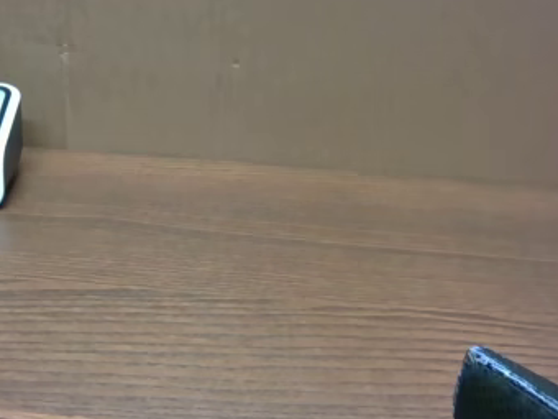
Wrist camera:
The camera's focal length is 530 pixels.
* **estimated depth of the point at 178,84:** 0.585 m
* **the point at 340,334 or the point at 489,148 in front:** The point at 340,334
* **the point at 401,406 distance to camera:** 0.348 m
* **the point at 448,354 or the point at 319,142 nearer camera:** The point at 448,354
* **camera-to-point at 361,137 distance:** 0.637 m
